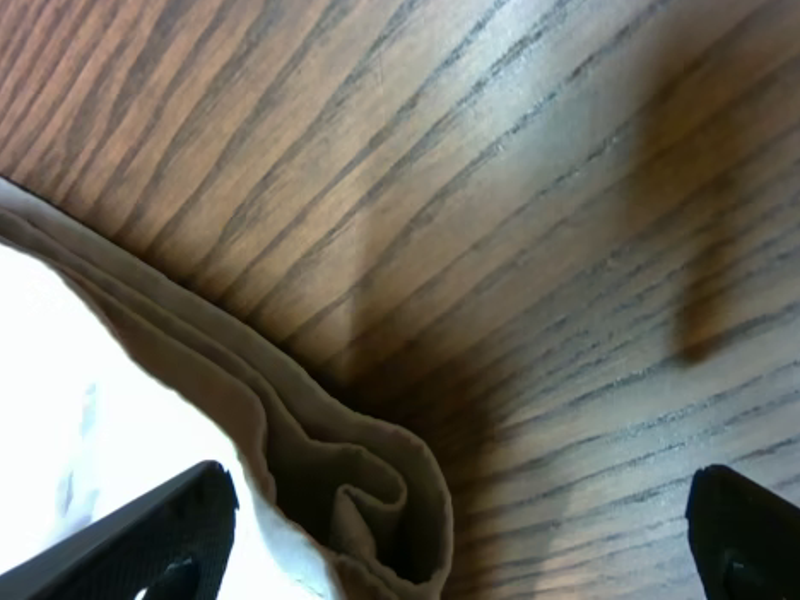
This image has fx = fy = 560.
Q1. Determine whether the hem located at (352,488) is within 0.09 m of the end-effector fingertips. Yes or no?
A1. yes

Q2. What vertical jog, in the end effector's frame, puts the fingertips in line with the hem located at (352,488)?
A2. 0.026 m down

